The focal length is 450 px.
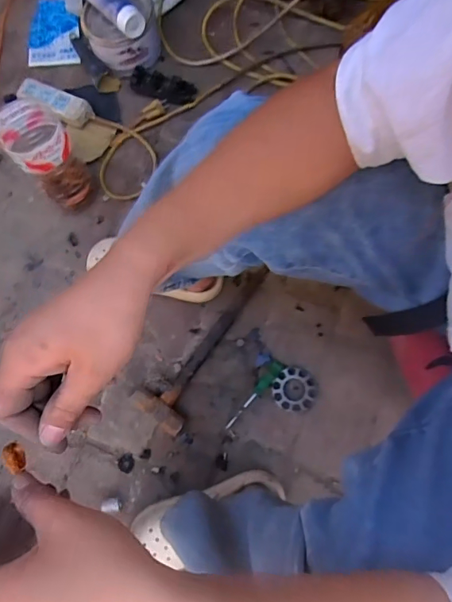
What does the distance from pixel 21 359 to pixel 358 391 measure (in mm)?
673

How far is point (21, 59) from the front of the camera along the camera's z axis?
0.988 metres

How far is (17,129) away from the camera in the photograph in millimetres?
713

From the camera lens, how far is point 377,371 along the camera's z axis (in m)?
0.816

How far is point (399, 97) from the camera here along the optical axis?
0.872ft

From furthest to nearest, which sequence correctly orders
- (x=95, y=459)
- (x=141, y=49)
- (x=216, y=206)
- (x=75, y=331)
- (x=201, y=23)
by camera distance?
(x=201, y=23) > (x=141, y=49) > (x=95, y=459) > (x=216, y=206) > (x=75, y=331)

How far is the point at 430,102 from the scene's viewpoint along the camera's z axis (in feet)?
0.854

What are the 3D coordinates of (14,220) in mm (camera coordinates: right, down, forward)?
(-432, -164, 879)

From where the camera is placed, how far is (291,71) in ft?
3.023

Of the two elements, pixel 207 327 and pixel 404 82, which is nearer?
pixel 404 82

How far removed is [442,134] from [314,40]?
82.9cm

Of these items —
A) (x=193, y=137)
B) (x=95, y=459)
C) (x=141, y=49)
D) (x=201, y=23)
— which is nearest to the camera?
(x=193, y=137)

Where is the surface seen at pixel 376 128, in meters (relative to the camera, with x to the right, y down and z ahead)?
(0.100, -0.117, 0.312)

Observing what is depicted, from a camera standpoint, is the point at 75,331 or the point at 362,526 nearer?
the point at 75,331

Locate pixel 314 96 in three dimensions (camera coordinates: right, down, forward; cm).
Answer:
(6.2, -14.6, 32.6)

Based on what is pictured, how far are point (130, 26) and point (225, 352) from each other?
636mm

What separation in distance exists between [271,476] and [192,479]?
0.452ft

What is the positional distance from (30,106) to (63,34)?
0.380 m

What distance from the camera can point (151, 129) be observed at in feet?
2.943

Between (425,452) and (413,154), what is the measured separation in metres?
0.280

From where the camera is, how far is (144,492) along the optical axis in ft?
2.500

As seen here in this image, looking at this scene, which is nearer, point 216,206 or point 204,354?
point 216,206

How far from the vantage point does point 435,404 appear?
0.500 metres
